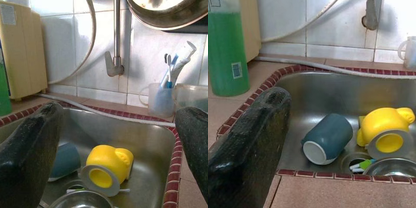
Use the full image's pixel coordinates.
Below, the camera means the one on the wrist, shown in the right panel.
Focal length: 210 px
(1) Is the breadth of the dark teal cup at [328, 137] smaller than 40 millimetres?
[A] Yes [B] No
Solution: B
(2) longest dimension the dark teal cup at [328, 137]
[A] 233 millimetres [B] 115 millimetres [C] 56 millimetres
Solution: B
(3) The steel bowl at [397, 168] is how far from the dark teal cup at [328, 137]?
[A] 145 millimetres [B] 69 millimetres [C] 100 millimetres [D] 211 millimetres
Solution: A
